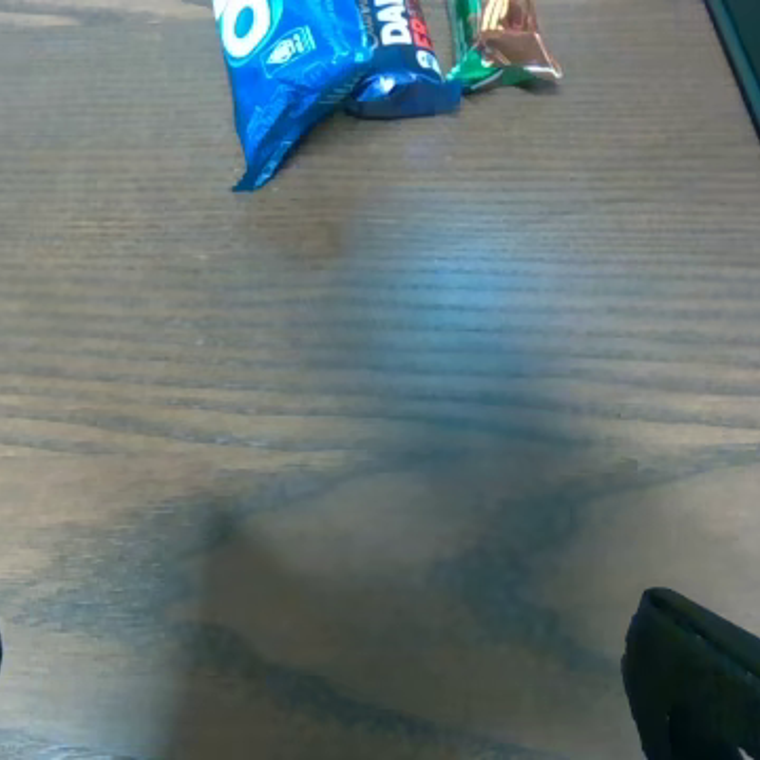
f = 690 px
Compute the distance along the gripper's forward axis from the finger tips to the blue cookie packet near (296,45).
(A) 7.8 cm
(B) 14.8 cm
B
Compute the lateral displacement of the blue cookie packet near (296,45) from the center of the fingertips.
Left 0.2 cm.
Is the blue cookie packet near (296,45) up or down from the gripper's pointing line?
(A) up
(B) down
A
